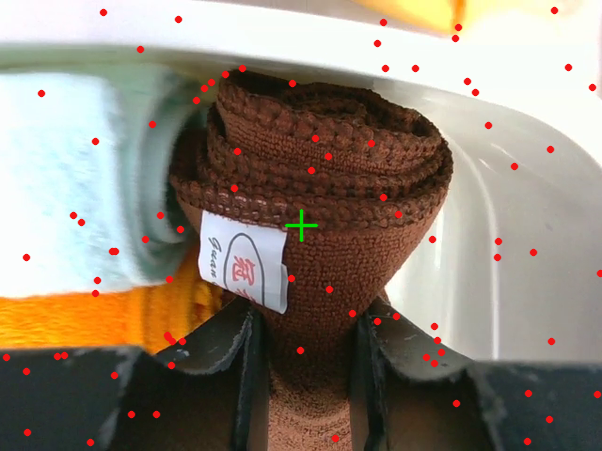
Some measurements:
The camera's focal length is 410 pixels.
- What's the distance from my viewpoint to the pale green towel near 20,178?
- 0.095 m
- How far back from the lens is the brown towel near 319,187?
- 0.088 m
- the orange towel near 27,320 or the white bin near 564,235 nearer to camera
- The white bin
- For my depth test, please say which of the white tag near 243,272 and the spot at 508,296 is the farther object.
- The spot at 508,296
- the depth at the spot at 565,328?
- 0.110 m
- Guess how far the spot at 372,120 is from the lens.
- 0.095 m
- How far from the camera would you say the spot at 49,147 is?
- 0.093 m
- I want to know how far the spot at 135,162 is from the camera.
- 0.095 m
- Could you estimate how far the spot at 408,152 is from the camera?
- 0.089 m
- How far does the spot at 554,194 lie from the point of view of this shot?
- 0.103 m
